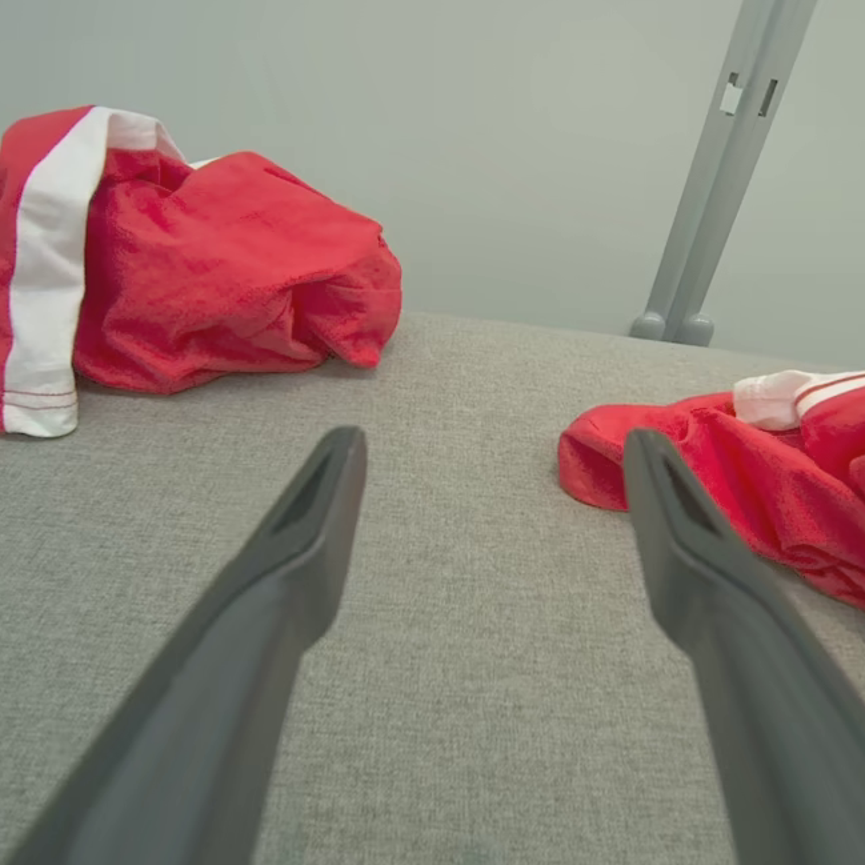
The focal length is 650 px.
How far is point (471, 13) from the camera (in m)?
0.574
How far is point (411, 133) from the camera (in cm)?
63.1
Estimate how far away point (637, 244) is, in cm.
73.2
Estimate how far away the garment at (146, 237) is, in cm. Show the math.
Actual size ≈ 12.4 cm
Endpoints: (119, 111), (179, 390)
Size in pixels = sqrt((179 - 119)^2 + (390 - 111)^2) = 285 px
Distance from the camera = focal length * actual size / size in pixels = 650 * 12.4 / 285 = 28.3 cm
